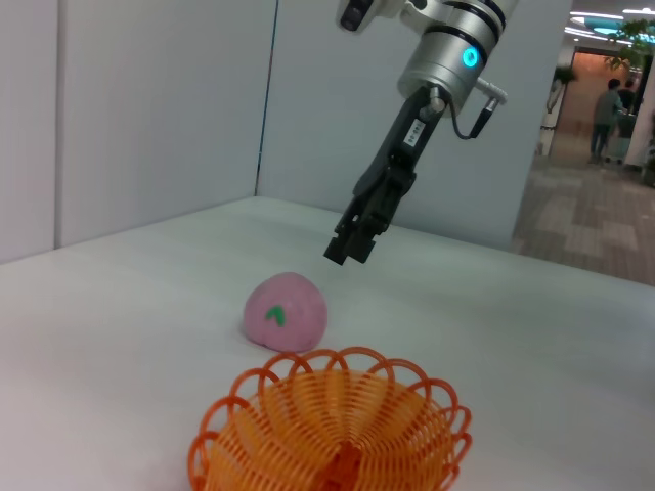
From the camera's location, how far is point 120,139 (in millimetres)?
618

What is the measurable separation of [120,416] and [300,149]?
55.1 cm

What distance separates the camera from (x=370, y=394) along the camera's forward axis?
36.2cm

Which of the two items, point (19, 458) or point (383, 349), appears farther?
point (383, 349)

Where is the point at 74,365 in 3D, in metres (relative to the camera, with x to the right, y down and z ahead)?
(-0.154, 0.074, 0.394)

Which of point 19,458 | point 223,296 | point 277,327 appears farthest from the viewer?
point 223,296

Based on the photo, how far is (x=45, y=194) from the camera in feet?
1.825

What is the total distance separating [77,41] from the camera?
1.781 feet

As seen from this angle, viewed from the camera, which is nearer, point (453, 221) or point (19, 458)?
point (19, 458)

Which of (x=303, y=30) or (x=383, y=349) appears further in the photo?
(x=303, y=30)

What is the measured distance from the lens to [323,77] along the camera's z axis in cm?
80.7

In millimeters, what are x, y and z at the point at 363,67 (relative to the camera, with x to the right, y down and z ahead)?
(55, -229, 788)

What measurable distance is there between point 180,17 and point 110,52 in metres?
0.104

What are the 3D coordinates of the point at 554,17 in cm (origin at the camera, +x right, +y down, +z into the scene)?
(26.3, -26.0, 70.9)

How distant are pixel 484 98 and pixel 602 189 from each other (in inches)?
100.86

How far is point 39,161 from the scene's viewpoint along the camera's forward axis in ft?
1.775

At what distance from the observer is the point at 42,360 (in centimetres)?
39.5

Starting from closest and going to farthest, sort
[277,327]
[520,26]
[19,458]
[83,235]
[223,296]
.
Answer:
[19,458] → [277,327] → [223,296] → [83,235] → [520,26]

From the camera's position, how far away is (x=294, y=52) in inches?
31.95

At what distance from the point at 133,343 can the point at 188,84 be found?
35.6cm

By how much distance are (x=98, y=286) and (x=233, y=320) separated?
12.1cm

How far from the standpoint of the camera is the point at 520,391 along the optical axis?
43.8 cm

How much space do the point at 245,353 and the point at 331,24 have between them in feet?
1.653
